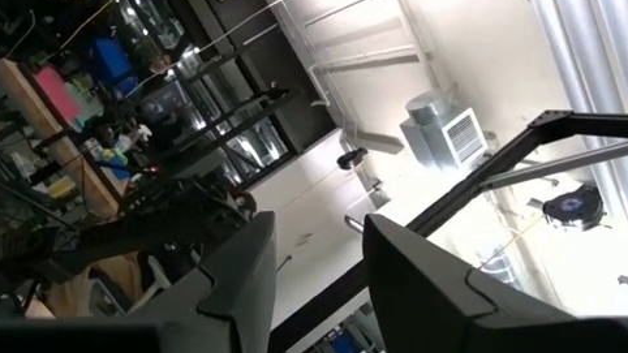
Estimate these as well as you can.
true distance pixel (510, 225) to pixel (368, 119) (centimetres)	207
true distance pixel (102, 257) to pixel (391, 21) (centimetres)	337
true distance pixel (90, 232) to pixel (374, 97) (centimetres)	421
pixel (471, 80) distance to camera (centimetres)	315
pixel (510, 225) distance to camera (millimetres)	3591
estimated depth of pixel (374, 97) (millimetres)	4590
